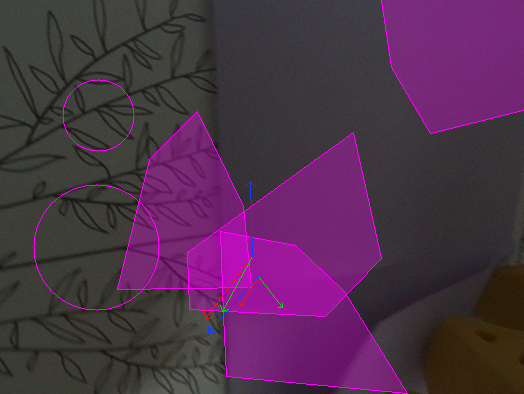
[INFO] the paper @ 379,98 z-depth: 116 mm
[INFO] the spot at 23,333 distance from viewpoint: 88 mm
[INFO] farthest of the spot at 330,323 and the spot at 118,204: the spot at 330,323
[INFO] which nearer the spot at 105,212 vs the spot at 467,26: the spot at 105,212
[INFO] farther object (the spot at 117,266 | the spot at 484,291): the spot at 484,291
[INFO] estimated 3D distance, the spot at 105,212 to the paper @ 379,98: 62 mm
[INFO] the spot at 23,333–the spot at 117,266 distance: 18 mm
